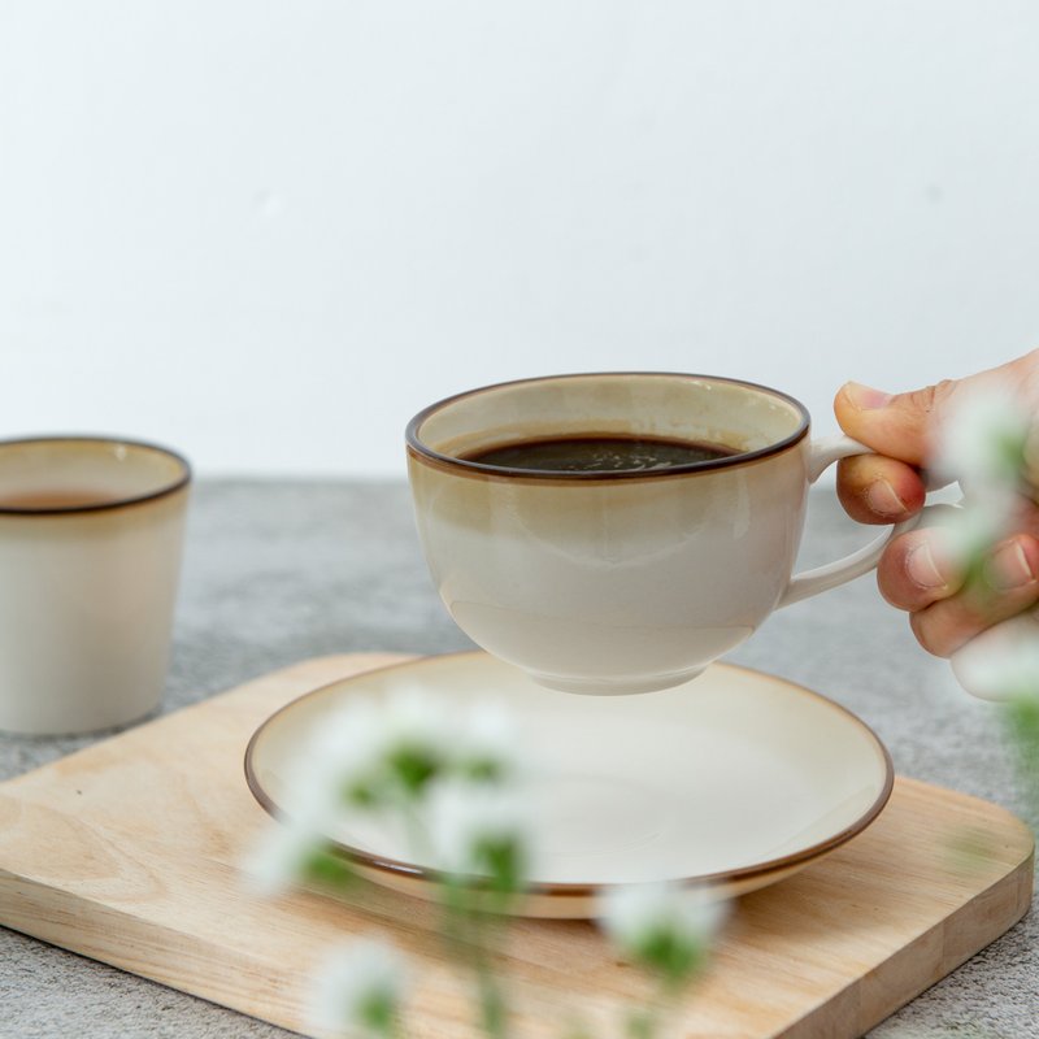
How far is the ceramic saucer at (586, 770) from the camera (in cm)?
70.9
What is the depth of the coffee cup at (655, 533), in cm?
65.1
